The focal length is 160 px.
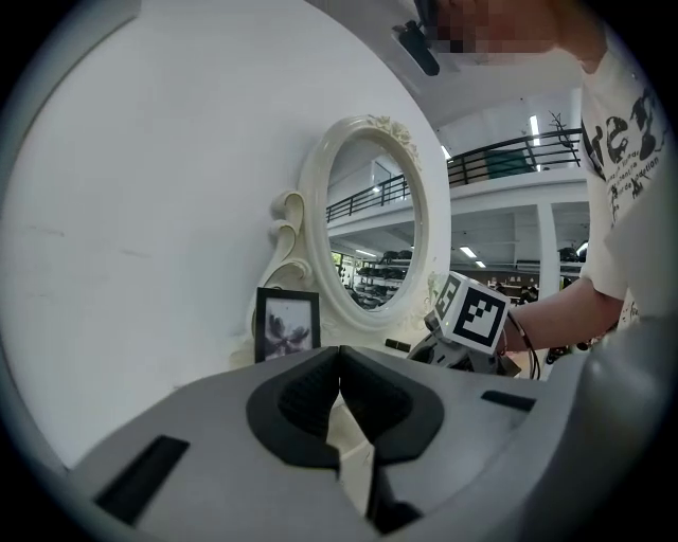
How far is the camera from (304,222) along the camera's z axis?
298mm

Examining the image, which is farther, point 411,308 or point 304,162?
point 411,308

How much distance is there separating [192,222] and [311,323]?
0.30m

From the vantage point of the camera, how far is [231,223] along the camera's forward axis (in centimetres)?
27.2

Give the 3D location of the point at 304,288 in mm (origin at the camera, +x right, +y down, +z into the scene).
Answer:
(-69, 39, 316)

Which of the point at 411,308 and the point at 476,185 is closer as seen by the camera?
the point at 411,308

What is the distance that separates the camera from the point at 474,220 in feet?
8.49

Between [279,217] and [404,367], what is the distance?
335mm

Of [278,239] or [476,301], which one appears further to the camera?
[278,239]

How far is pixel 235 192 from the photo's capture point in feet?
0.89

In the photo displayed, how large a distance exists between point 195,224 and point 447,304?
1.390 feet

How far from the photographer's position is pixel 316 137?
35.3 centimetres

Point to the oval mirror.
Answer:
(376, 238)

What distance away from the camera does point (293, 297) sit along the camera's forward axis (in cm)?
28.0

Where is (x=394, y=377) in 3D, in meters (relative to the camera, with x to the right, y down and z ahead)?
(0.026, 0.051, 0.065)

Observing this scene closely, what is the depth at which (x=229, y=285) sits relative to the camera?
276mm

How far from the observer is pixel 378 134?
1.424 ft

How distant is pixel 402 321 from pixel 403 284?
14.3cm
